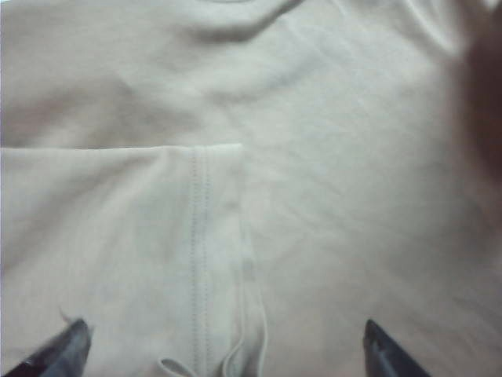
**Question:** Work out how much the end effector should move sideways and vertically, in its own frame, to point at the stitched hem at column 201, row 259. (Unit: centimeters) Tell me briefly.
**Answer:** Move 1.9 cm to the left and 3.5 cm down.

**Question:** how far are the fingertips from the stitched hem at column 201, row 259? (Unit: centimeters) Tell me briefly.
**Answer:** 8.1 cm from the fingertips.

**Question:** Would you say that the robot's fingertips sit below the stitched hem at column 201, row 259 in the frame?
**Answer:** Yes.

